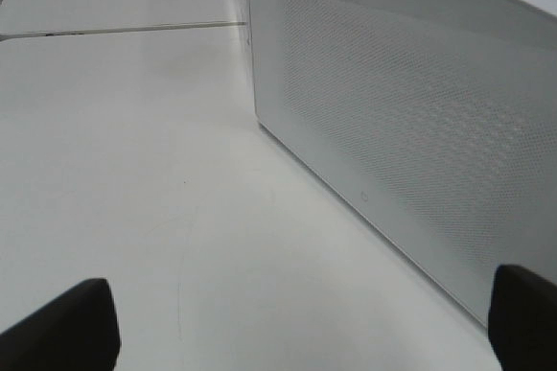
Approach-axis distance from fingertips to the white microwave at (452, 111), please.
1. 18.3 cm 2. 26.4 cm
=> 1
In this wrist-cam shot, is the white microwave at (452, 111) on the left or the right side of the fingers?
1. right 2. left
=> 1
